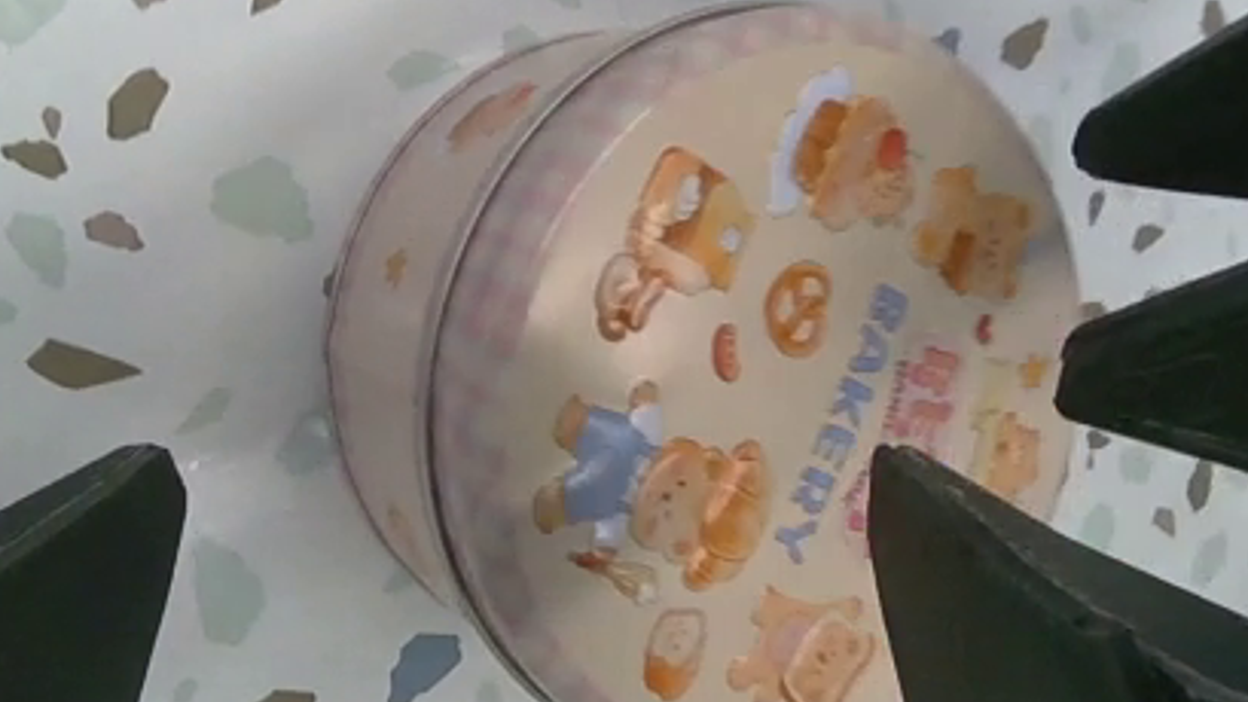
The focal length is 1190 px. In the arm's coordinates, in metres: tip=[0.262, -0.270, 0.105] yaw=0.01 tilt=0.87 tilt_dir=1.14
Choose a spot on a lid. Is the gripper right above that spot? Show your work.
Lid: at (770, 251)
Where the gripper would land: (419, 420)
Error right in the image ≈ 0.055 m
Error up in the image ≈ 0.025 m
Image right, in the arm's axes = (cos(yaw), sin(yaw)) = (cos(0.01), sin(0.01)) = (1.000, 0.010)
Image up, in the arm's axes = (-sin(yaw), cos(yaw)) = (-0.010, 1.000)
Move = error right × image right + error up × image up = 0.055 × (1.000, 0.010) + 0.025 × (-0.010, 1.000) = (0.055, 0.026) m
Goal = tip + move = (0.262, -0.270) + (0.055, 0.026) = (0.317, -0.244) m
Length of the move = √(0.055² + 0.026²) = 0.061 m
Lined up (within 0.02 m)? 0.061 ≥ 0.02, so no
